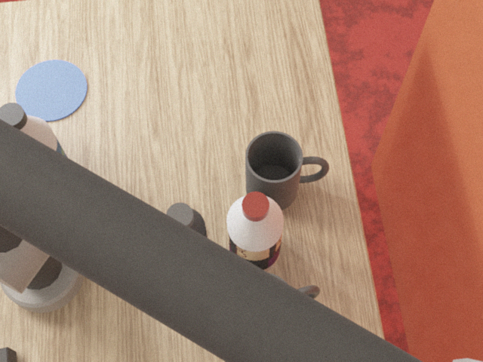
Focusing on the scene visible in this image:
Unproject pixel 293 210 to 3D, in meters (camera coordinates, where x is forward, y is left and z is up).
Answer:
(0.876, -0.069, -0.040)

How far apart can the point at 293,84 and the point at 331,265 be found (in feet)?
0.907

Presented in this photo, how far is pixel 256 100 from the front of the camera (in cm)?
94.7

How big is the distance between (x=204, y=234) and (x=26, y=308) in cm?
24.5

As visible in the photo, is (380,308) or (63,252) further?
(380,308)

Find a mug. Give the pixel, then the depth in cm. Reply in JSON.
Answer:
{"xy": [278, 164], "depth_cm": 89.5}

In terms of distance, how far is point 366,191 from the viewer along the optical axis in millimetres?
1724

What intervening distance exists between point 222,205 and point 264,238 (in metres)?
0.157

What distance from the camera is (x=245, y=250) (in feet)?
2.486

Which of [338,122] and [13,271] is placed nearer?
[13,271]

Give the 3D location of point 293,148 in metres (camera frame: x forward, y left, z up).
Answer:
(0.827, -0.066, 0.040)

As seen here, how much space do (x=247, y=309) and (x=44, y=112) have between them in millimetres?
656

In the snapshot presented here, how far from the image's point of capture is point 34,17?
1.012 meters

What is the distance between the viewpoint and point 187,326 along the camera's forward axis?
0.380 metres

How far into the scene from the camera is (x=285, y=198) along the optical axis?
84.4cm

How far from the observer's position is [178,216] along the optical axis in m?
0.729

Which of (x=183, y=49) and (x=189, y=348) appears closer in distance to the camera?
(x=189, y=348)

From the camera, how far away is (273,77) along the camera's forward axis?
0.962 metres
